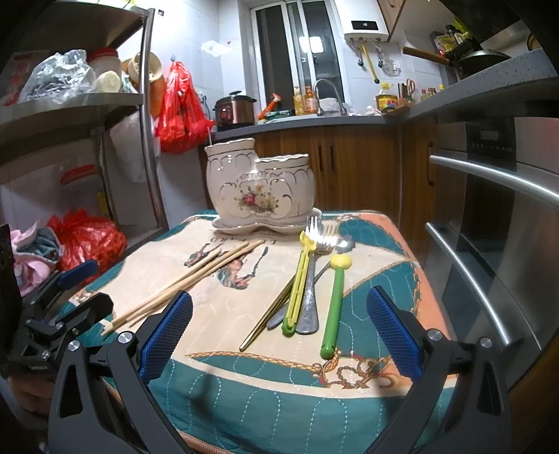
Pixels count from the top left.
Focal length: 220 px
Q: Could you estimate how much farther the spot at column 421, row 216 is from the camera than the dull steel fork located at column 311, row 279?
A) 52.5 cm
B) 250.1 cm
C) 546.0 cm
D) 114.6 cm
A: A)
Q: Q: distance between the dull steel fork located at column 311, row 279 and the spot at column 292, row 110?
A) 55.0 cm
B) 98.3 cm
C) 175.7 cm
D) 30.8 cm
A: C)
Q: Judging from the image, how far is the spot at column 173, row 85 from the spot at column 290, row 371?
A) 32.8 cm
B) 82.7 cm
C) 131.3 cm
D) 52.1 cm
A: C)
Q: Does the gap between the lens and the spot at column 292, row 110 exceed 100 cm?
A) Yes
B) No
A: A)
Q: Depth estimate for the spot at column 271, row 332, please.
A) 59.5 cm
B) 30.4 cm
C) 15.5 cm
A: C)
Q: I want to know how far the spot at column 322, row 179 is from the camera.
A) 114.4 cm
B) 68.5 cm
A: A)
